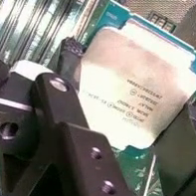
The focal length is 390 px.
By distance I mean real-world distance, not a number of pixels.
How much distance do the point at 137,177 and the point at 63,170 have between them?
0.186 meters

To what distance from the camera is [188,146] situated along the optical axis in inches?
5.41

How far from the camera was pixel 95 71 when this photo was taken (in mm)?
140

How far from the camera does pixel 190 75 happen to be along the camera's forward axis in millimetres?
145

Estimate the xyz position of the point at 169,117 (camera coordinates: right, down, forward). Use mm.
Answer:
(27, 7, 151)

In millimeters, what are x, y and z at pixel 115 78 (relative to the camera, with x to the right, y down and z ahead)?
(6, -7, 142)

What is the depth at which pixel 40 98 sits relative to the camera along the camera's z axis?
105mm

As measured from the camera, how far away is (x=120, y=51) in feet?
0.455

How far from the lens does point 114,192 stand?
78 mm

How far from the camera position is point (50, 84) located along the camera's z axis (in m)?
0.111

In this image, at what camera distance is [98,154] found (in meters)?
0.087

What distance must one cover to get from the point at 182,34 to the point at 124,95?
77mm

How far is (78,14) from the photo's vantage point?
0.655 ft

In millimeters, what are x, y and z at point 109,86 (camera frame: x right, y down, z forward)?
(4, -4, 143)

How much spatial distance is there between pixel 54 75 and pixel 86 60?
1.00 inches
